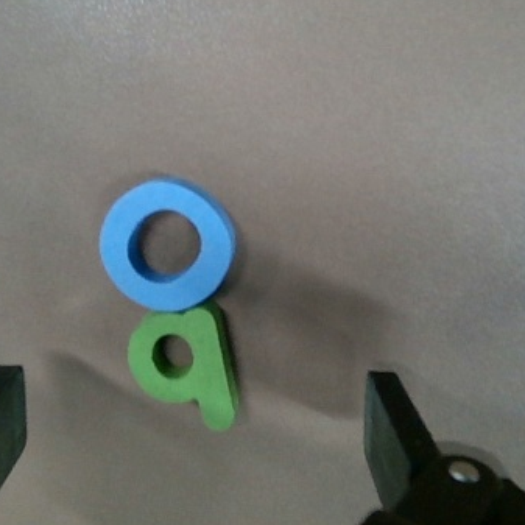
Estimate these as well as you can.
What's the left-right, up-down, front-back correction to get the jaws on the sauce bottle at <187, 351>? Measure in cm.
I'd need a view that shows the sauce bottle, and this one doesn't.
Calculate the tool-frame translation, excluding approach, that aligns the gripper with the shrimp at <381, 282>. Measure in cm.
I can't spot any shrimp.
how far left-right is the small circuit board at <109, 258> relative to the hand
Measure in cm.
I'd need a view that shows the small circuit board, and this one doesn't.
